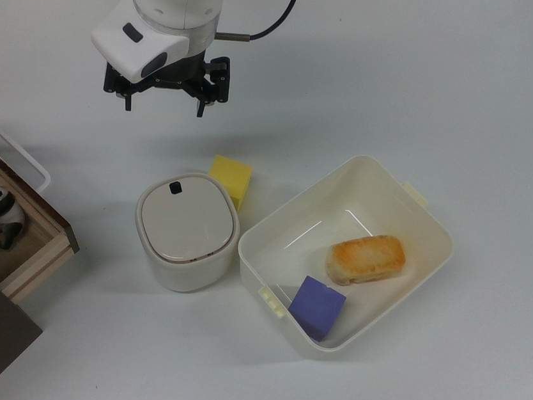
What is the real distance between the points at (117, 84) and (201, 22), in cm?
18.9
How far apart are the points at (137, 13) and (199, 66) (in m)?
0.10
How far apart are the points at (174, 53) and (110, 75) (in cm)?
13.5
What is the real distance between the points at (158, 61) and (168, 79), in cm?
7.1
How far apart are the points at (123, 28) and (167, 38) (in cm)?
4.3
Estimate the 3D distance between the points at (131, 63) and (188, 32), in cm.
6.1
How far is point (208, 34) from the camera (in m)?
0.56
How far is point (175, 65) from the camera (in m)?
0.59
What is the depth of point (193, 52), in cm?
56.7
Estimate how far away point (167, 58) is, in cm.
55.3
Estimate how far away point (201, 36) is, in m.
0.55
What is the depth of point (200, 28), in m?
0.54
